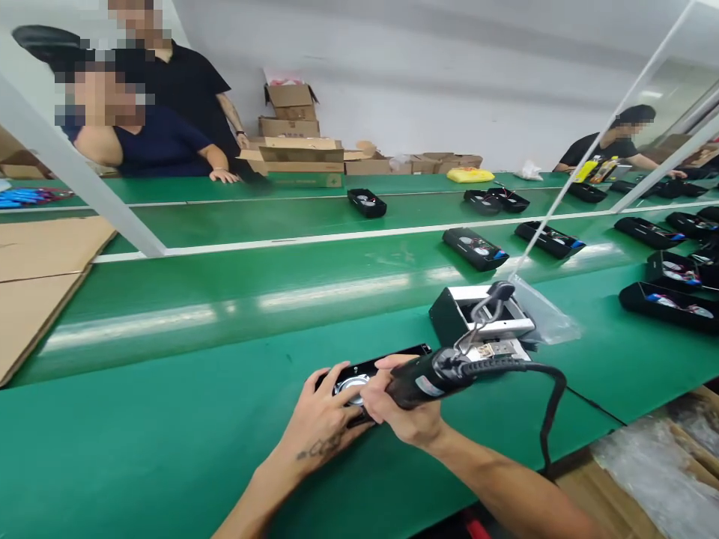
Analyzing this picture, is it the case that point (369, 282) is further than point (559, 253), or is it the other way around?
point (559, 253)

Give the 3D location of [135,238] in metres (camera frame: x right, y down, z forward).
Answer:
(-0.586, -0.110, 0.684)

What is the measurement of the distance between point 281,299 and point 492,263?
639 millimetres

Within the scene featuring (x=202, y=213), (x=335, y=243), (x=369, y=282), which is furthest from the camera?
(x=202, y=213)

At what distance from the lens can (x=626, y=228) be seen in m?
0.94

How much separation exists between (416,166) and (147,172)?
8.479ft

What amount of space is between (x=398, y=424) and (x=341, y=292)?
1.451ft

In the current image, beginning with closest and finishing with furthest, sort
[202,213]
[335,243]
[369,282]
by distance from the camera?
[369,282], [335,243], [202,213]

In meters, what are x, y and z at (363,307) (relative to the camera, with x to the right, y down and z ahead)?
(0.014, 0.126, 0.590)

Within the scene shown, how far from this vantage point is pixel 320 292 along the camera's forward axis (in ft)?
2.07

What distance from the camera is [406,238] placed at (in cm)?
78.5

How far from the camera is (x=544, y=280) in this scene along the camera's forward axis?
69.4 centimetres

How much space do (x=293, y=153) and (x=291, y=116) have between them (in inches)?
69.56

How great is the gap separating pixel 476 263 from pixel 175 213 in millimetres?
1229

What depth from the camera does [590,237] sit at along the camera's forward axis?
1008mm

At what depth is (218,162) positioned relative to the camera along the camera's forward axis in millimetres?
1287

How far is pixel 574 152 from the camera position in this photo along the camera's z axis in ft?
5.57

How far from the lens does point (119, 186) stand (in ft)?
4.26

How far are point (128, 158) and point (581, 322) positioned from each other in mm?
2080

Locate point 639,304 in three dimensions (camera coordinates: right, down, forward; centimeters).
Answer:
(74.6, 12.3, 55.1)

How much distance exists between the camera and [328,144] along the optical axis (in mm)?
1191

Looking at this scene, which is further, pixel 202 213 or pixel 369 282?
pixel 202 213
